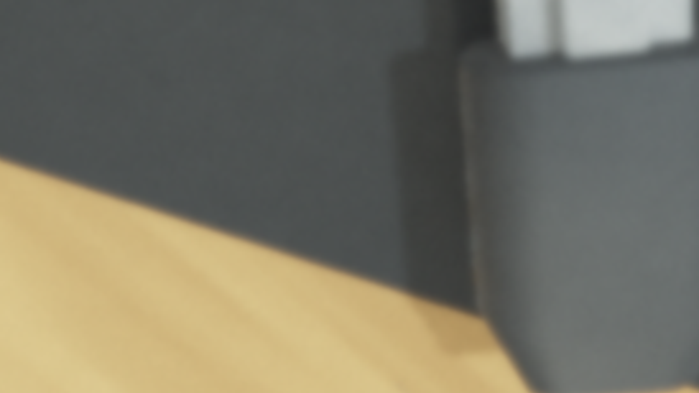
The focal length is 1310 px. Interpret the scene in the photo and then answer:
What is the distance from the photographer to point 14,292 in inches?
3.99

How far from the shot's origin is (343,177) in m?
0.098

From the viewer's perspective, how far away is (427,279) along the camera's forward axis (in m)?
0.101

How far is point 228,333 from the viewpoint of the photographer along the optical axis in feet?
0.337

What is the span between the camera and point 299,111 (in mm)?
97

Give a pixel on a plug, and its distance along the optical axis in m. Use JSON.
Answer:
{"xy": [600, 113], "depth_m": 0.084}
